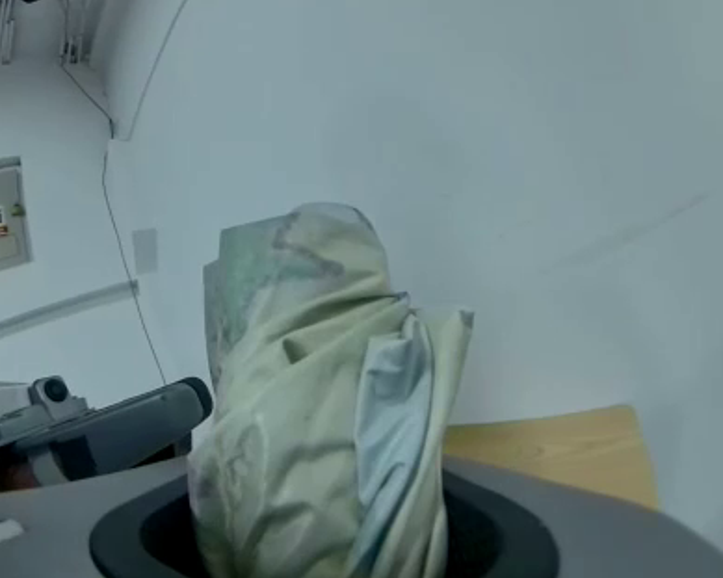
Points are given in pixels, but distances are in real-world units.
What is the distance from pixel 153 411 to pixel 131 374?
1131 millimetres

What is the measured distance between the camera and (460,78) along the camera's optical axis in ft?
1.16

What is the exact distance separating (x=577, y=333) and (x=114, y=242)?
58.24 inches

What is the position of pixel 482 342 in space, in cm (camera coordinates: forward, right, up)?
(43.0, 19.3, -8.3)

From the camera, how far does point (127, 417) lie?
9.1 centimetres

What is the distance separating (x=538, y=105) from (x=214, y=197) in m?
0.75

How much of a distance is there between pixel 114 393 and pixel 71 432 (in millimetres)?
1117

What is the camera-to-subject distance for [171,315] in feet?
3.39

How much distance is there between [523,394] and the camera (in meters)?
0.41

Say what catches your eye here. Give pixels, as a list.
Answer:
- folded umbrella [318,385]

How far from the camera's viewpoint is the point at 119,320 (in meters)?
0.87

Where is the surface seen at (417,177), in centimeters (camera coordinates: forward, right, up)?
(42.5, 8.8, 17.3)

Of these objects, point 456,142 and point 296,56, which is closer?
point 456,142

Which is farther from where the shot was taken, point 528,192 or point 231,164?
point 231,164

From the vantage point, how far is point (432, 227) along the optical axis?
1.418 ft

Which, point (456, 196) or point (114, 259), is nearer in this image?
point (456, 196)

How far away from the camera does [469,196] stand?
15.48 inches

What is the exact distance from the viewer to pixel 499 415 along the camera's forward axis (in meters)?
0.43
